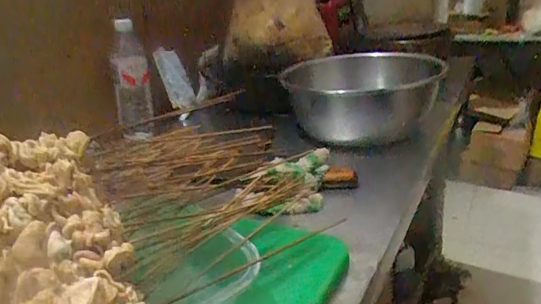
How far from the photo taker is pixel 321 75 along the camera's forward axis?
87.6 cm

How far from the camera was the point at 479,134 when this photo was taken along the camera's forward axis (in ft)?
6.599

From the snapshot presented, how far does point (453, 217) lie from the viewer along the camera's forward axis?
75.11 inches

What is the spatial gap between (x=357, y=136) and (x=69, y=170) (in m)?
0.498

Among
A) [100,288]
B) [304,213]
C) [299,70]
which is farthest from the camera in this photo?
[299,70]

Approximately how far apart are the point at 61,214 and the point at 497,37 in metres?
1.962

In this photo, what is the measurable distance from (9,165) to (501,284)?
1.655 meters

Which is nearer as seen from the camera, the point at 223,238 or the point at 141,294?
the point at 141,294

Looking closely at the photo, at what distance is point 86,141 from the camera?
0.379 m

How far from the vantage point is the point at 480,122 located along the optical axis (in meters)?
1.992

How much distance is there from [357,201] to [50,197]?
1.336 feet

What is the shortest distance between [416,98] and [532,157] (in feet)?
5.392

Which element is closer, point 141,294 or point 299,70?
point 141,294

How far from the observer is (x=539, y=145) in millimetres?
2043

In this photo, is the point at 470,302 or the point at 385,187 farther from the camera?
the point at 470,302

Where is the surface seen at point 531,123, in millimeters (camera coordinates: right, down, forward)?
(1218, -135, 2049)

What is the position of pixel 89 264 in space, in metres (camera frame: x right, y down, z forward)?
(-0.134, 0.083, 0.325)

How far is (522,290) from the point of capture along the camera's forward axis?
1533 mm

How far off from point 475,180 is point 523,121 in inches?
14.24

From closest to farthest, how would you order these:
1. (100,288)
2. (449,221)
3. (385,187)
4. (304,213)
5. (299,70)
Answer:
1. (100,288)
2. (304,213)
3. (385,187)
4. (299,70)
5. (449,221)

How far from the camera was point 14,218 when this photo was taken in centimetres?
31.3

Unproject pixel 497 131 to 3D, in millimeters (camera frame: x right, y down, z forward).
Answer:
(1050, -93, 2030)

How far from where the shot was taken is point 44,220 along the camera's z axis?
322 millimetres
